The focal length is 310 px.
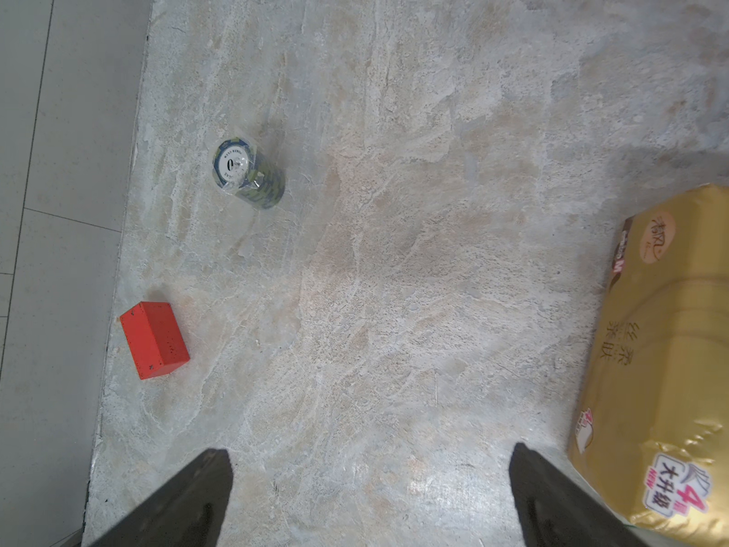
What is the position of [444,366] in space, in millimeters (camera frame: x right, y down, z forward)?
(59, 66, 225)

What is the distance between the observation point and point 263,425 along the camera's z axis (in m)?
0.258

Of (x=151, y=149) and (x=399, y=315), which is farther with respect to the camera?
(x=151, y=149)

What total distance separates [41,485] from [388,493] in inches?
13.77

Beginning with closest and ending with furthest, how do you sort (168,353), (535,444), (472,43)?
(535,444), (472,43), (168,353)

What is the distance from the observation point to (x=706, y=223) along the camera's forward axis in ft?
0.454

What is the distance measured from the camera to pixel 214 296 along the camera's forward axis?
28.3cm

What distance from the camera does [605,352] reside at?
0.592ft

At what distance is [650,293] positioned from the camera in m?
0.157

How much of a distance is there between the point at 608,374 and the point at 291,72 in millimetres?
325

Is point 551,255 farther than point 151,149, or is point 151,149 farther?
point 151,149

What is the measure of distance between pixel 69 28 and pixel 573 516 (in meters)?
0.488

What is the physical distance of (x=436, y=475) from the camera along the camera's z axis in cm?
21.8

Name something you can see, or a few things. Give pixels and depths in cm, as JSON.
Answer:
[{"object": "chip roll", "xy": [246, 172], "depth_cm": 23.3}]

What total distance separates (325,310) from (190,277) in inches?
5.47

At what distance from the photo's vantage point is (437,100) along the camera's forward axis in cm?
24.6

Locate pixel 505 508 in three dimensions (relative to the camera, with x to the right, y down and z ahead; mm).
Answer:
(99, 153, 204)

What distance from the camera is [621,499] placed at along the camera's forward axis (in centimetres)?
14.0
